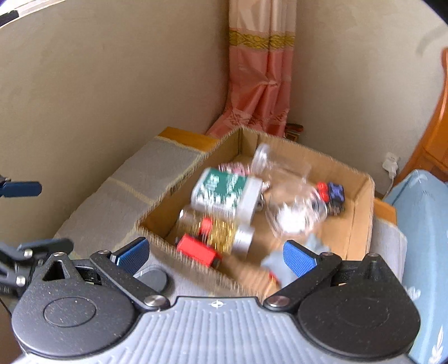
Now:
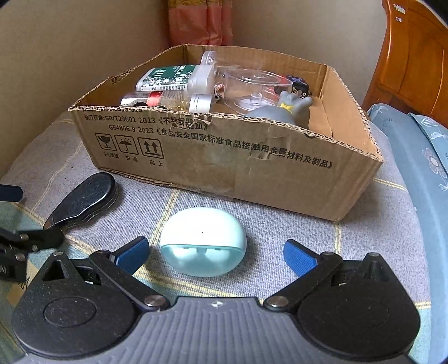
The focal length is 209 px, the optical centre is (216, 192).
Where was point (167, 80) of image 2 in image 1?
[218, 199]
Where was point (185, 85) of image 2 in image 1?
[233, 212]
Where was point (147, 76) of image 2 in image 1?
[202, 183]
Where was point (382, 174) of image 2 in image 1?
hidden
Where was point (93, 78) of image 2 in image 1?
[150, 121]
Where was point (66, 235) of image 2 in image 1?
hidden
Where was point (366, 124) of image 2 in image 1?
hidden
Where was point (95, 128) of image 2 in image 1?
[158, 248]
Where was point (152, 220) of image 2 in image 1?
hidden
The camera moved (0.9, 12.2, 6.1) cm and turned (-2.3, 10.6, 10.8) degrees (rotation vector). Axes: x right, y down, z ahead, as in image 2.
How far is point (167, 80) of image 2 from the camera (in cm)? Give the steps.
Same point in image 1: (218, 199)
Lens distortion: too large to triangulate
Depth by eye ≈ 19.5 cm
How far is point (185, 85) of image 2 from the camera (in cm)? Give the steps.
Same point in image 1: (233, 212)
Lens distortion: too large to triangulate
Depth by eye ≈ 19.1 cm
